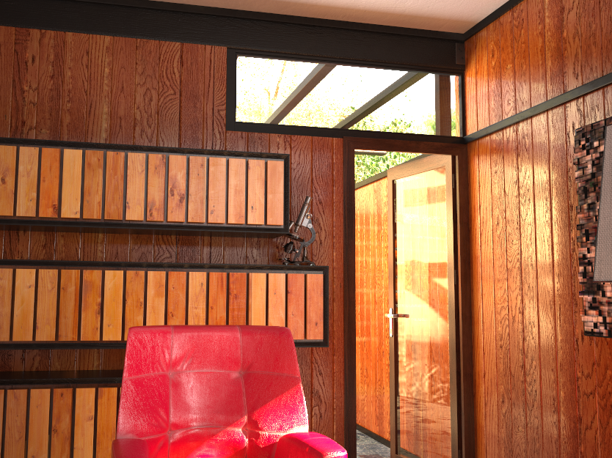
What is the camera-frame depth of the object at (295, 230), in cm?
324.3
